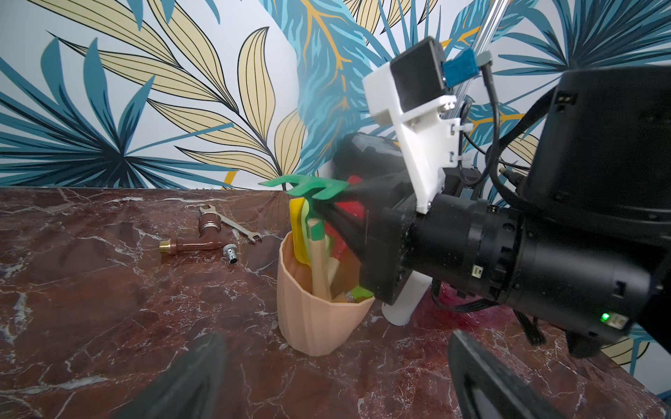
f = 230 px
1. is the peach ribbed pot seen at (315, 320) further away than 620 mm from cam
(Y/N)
N
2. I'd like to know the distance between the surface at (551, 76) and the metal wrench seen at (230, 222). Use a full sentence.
In the real scene, the surface at (551, 76) and the metal wrench seen at (230, 222) are separated by 839 mm, point to point.
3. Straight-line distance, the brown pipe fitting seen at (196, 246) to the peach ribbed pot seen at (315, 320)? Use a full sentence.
A string stretched from the brown pipe fitting seen at (196, 246) to the peach ribbed pot seen at (315, 320) would measure 257 mm.
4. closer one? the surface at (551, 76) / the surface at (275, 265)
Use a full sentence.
Of the surface at (551, 76) and the surface at (275, 265), the camera is closer to the surface at (275, 265).
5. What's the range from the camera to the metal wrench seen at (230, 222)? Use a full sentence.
Relative to the camera, the metal wrench seen at (230, 222) sits at a depth of 478 mm.
